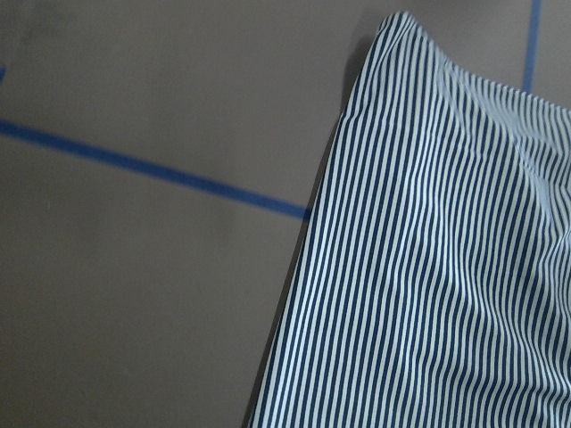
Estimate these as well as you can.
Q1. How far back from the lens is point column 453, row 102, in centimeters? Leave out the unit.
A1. 33.5

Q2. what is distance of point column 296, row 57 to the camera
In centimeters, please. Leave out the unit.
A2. 32.3

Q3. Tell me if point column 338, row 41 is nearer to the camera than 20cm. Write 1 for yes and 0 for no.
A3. 0

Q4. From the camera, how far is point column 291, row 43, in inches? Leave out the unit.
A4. 12.7

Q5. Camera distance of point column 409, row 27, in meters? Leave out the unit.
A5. 0.331

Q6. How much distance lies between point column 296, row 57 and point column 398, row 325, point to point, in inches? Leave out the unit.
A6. 8.6

